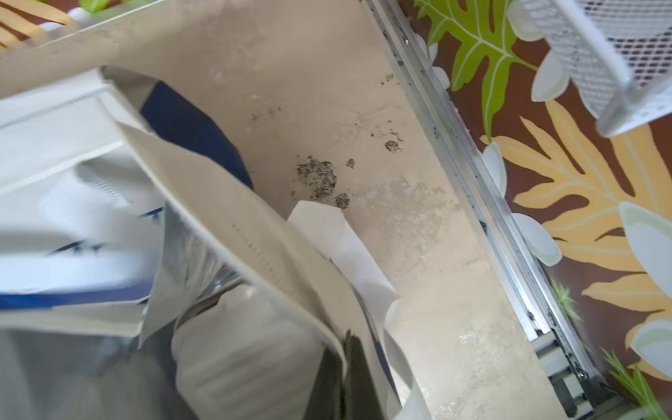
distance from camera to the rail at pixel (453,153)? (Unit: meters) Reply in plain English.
0.411m or so.

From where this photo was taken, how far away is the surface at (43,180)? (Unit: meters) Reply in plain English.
About 0.156m from the camera.

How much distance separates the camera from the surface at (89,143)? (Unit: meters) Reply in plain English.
The depth is 0.147m.

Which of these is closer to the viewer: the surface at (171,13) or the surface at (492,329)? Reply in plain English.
The surface at (492,329) is nearer.

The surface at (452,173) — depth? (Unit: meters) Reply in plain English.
Approximately 0.393m.

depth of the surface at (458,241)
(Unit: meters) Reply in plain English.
Its depth is about 0.372m.

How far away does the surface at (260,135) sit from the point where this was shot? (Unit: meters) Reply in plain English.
0.395m.

